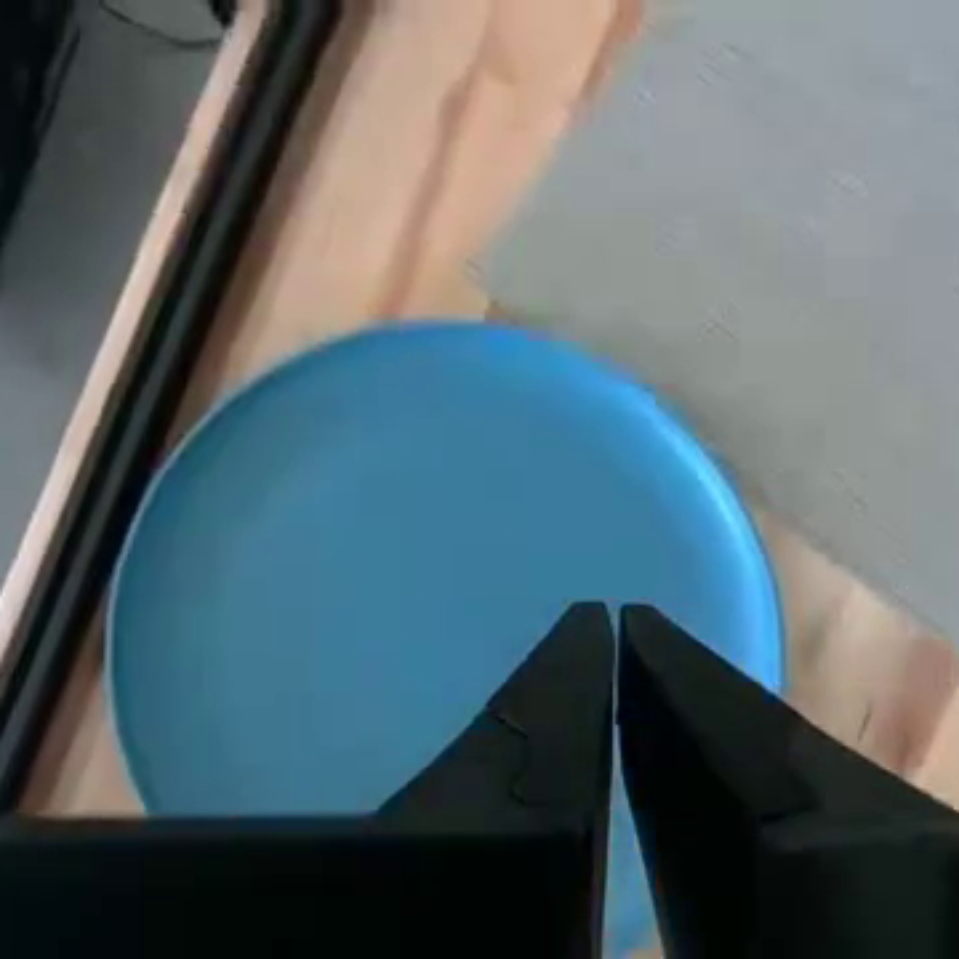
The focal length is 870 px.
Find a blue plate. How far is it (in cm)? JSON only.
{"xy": [440, 483], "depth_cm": 34.6}
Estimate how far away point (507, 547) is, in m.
0.34
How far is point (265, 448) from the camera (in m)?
0.34
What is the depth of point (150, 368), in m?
0.34
